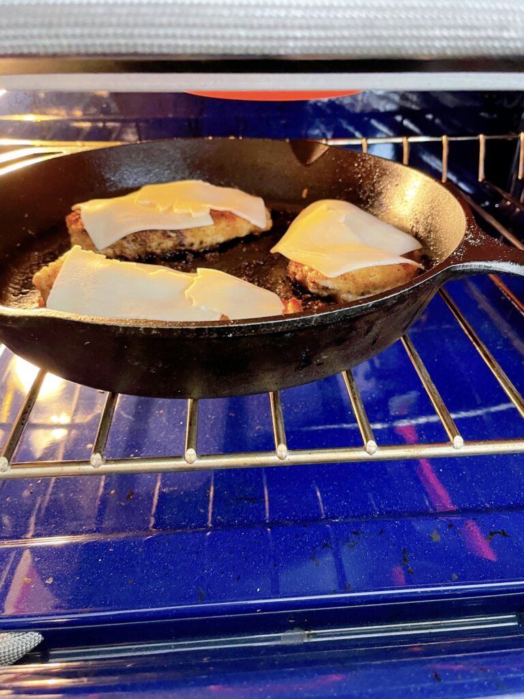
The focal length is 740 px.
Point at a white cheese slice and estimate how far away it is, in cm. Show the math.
Location: (165, 209)
Edge pixels: (82, 219), (263, 199)
Apparent size = sqrt((263 - 82)**2 + (219 - 199)**2) = 182 px
Physical size ~ 11.9 cm
Distance = focal length * physical size / apparent size = 740 * 11.9 / 182 = 48.4 cm
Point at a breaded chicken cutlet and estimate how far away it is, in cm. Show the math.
Location: (56, 266)
Edge pixels: (33, 277), (301, 308)
Apparent size = sqrt((301 - 33)**2 + (308 - 277)**2) = 270 px
Physical size ~ 15.2 cm
Distance = focal length * physical size / apparent size = 740 * 15.2 / 270 = 41.7 cm
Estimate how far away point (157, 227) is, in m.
0.476
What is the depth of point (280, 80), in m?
0.271
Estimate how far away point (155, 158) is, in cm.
53.6
